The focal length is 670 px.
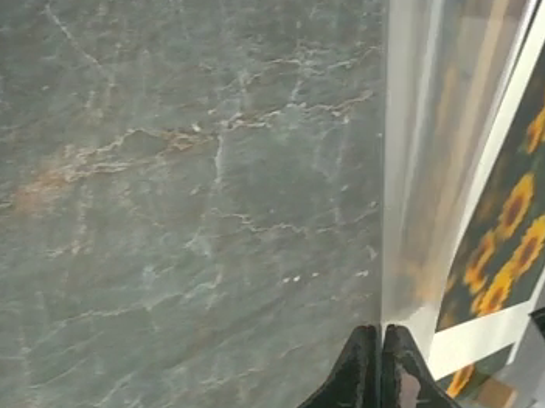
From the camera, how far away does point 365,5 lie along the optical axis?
0.253m

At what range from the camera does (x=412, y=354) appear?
0.117m

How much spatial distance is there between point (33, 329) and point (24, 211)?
0.038m

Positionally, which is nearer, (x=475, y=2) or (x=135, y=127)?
(x=135, y=127)

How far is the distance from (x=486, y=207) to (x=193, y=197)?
26.5 cm

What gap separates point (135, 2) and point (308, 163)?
0.103 meters

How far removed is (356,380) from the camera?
10.3 centimetres

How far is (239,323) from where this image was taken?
0.902 ft

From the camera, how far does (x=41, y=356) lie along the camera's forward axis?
0.207m

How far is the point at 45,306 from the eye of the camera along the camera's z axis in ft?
0.660

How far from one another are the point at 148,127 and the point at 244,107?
1.49 inches

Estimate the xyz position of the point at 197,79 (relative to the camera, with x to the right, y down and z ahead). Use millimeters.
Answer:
(-21, -37, 209)

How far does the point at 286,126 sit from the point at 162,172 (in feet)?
0.181

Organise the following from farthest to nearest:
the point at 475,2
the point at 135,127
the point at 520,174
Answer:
1. the point at 520,174
2. the point at 475,2
3. the point at 135,127

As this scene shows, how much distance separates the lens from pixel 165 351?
0.247 m

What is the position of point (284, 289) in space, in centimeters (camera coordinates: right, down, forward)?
(0.6, 3.7, 29.0)

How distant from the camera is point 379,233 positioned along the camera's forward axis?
0.335 m

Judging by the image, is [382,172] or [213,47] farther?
[382,172]

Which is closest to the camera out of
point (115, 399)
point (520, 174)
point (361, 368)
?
point (361, 368)

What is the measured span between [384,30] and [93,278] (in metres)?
0.146

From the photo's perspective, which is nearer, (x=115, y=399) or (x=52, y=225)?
(x=52, y=225)

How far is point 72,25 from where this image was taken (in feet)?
0.571

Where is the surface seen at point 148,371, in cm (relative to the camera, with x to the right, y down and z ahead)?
(-4.3, 6.0, 24.5)
